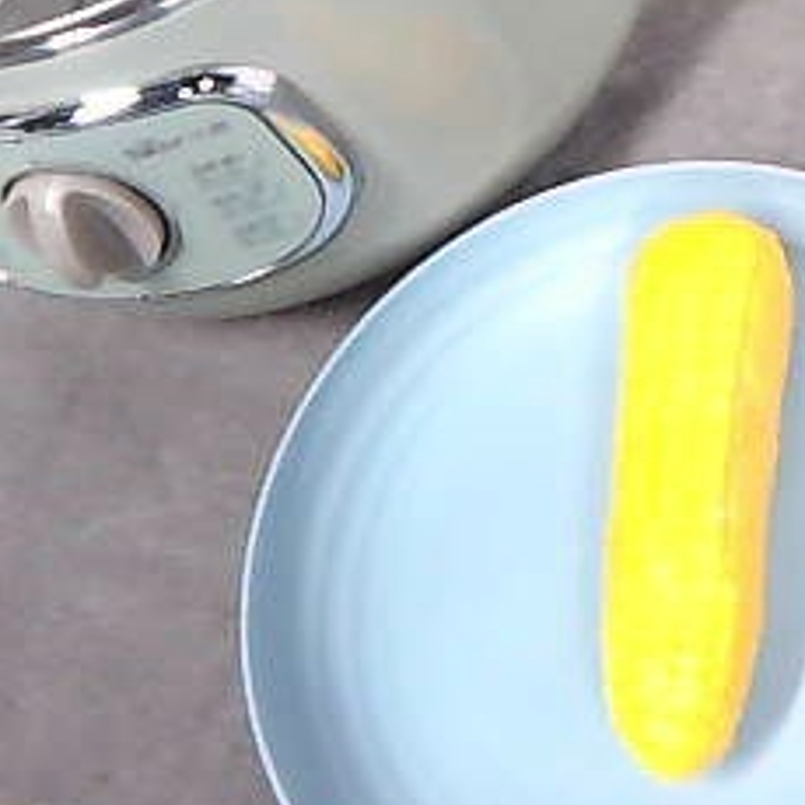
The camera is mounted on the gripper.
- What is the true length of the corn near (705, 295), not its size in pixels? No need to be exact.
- ~5 in
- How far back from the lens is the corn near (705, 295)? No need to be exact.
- ~15 in
